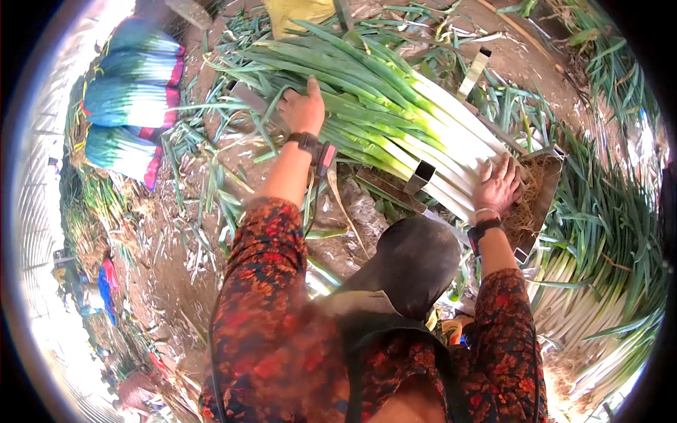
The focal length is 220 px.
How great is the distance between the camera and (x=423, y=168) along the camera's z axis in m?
0.27

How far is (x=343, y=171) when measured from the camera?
743mm

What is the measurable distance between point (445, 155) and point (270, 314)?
42.8 centimetres

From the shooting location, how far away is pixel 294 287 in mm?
231

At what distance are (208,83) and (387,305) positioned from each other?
1291 mm

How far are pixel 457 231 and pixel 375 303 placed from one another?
329 millimetres

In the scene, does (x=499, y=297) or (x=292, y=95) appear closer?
(x=499, y=297)

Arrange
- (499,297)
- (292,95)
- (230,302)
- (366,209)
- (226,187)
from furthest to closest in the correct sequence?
(226,187), (366,209), (292,95), (499,297), (230,302)

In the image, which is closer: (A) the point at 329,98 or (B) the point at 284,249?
(B) the point at 284,249

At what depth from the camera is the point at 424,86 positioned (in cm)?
40.6

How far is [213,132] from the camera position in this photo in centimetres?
84.7

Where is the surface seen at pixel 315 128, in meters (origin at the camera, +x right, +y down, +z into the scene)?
(-0.057, -0.162, 0.371)

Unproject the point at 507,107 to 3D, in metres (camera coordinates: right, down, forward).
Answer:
(0.620, -0.424, 0.584)

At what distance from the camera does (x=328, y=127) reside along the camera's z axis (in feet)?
1.45

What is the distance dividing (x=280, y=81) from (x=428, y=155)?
39.8 cm

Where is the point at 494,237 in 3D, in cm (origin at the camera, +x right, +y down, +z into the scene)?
(27.0, 3.7, 32.8)

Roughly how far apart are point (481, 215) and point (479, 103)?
18.00 inches

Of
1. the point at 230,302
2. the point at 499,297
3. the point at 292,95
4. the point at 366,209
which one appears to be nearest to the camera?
the point at 230,302

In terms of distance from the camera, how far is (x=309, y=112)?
364 millimetres

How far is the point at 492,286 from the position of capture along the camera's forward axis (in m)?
0.28

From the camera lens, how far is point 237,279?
20.7 centimetres

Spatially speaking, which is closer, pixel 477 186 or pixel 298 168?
pixel 298 168

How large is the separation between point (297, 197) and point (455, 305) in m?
0.69
